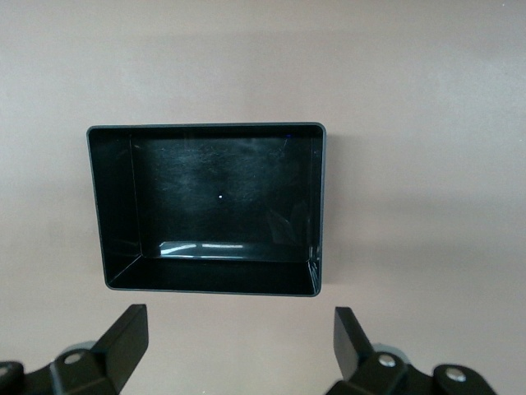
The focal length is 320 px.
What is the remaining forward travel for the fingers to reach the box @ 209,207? 0.382 m along the approach axis.
